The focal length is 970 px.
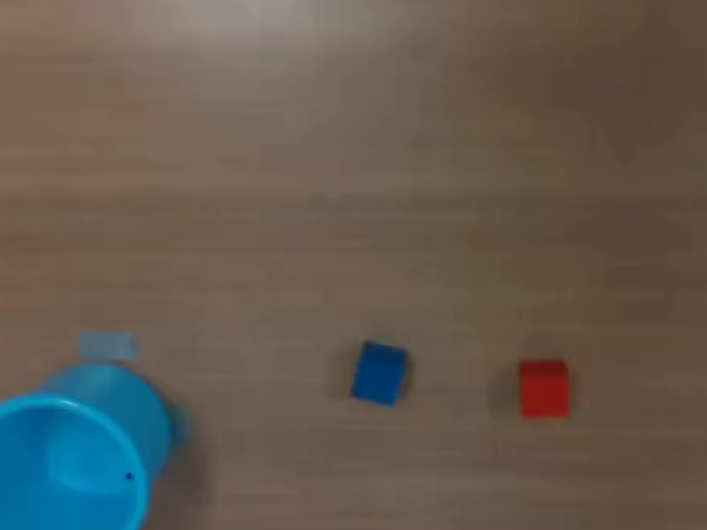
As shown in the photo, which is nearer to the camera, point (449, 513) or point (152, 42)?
point (152, 42)

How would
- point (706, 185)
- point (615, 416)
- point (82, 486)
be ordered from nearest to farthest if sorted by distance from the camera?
point (706, 185)
point (615, 416)
point (82, 486)

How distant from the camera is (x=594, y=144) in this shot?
515mm

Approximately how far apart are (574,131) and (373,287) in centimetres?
13.9

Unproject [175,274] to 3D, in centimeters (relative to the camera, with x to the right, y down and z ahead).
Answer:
(-10.0, 0.6, 55.7)

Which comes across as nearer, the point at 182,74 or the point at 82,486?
the point at 182,74

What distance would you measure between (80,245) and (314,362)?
0.480ft

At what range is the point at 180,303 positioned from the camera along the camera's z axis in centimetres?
56.1

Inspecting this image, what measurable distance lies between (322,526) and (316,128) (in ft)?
0.785

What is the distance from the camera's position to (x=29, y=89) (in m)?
0.540

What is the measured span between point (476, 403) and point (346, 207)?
0.137 m

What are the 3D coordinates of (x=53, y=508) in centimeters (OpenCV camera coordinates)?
(-17.0, 13.9, 56.8)

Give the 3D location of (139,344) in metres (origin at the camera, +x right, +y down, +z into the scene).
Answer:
(-0.123, 0.046, 0.570)

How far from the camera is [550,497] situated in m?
0.568

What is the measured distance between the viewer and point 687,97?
0.504 m

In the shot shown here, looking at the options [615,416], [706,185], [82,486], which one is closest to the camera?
[706,185]

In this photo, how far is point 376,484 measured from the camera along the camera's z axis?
22.75 inches

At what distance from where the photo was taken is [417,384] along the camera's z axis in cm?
55.9

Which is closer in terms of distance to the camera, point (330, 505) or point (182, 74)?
point (182, 74)

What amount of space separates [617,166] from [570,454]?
17.0cm

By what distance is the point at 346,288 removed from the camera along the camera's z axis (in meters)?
0.549

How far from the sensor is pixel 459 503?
575 mm

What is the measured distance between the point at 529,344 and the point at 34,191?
0.947ft
